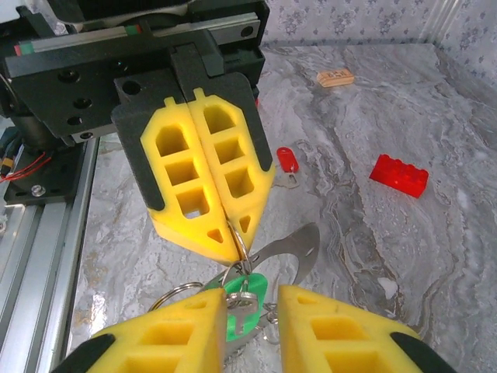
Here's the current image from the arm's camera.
1. Looking from the bottom of the picture upward, is the red key at (x=287, y=161) seen earlier than the green key at (x=247, y=294)?
no
2. Which fits the blank to make this false, farther from or closer to: 'the red key at (x=287, y=161) is ___ the camera than the green key at (x=247, y=294)'?
closer to
